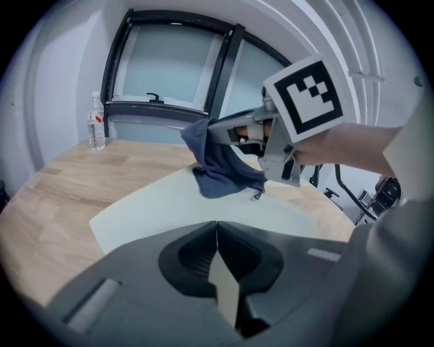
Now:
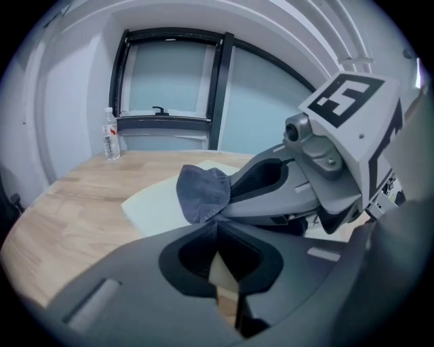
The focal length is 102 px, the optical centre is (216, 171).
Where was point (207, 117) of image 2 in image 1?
[204, 110]
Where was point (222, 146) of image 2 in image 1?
hidden
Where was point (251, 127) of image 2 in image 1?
hidden
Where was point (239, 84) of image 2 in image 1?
[243, 79]
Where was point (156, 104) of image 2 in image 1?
[152, 91]
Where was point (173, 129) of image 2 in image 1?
[167, 119]
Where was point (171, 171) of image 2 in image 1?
[156, 169]
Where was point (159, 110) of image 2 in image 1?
[154, 97]
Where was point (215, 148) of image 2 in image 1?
hidden
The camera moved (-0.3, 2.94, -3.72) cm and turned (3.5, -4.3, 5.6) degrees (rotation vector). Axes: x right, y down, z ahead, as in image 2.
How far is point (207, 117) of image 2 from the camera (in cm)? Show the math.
Same point in image 1: (204, 110)
Lens distortion: too large to triangulate
Depth by eye ≈ 83.3 cm
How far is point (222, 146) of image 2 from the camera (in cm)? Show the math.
Same point in image 1: hidden, so can't triangulate
Depth by eye ≈ 104.2 cm
